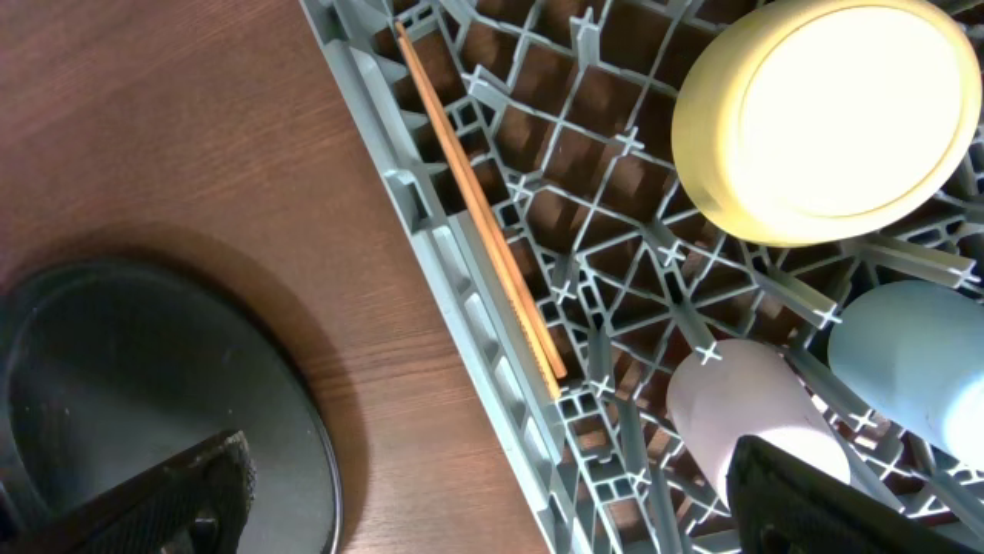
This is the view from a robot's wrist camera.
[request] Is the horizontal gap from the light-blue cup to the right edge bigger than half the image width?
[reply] no
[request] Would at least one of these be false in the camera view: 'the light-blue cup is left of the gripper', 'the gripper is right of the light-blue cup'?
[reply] yes
